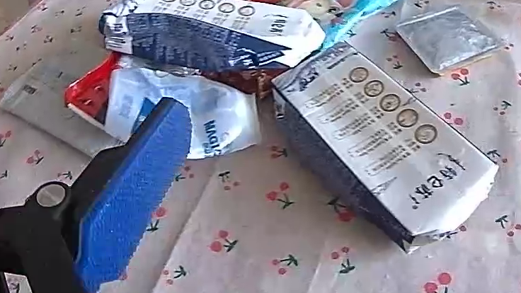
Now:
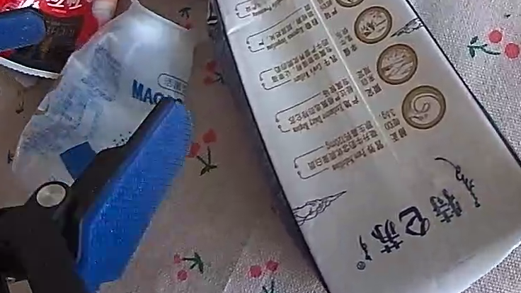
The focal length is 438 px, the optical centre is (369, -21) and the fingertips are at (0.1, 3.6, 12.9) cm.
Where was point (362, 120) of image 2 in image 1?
[395, 145]
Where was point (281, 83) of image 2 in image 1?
[345, 136]
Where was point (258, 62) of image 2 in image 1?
[328, 128]
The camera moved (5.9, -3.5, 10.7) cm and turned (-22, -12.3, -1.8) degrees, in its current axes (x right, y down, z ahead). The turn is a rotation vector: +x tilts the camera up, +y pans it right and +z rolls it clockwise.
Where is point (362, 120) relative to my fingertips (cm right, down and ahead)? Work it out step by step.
Same point in image 1: (395, 145)
Lens distortion: small
Without the rotation = (395, 145) rotated by (22, 12.3, 1.8) degrees = (486, -26)
Parallax in y = -26 - 120 = -146 px
Pixels from centre = -26 - (-21) = -5 px
Depth = (focal length * move down - pixels from centre * move ahead) / parallax = (438 * (-3.5) - (-5) * 10.7) / (-146) = (-1533 - (-53.5)) / (-146) = -1479.5 / (-146) = 10.1 cm
Right of the camera ≈ -0.2 cm
Down from the camera ≈ 3.4 cm
From the fingertips = (right, down, depth) - fingertips = (-0.2, 3.4, 10.1) - (0.1, 3.6, 12.9) = (-0.3, -0.2, -2.8) cm
Between the fingers? maybe
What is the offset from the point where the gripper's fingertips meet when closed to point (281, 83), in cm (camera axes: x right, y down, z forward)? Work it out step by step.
Same point in image 1: (345, 136)
Lens distortion: small
Without the rotation = (345, 136) rotated by (22, 12.3, 1.8) degrees = (437, -38)
Parallax in x = 437 - 281 = 156 px
Pixels from centre = 437 - 369 = 68 px
Depth = (focal length * move right - pixels from centre * move ahead) / parallax = (438 * 5.9 - 68 * 10.7) / 156 = (2584.2 - 727.6) / 156 = 1856.6 / 156 = 11.9 cm
Right of the camera = (x - centre x) * depth / focal length = (281 - 369) * 11.9 / 438 = -2.4 cm
Down from the camera = (y - centre y) * depth / focal length = (83 - (-21)) * 11.9 / 438 = 2.8 cm
From the fingertips = (right, down, depth) - fingertips = (-2.4, 2.8, 11.9) - (0.1, 3.6, 12.9) = (-2.5, -0.8, -1.0) cm
Between the fingers? maybe
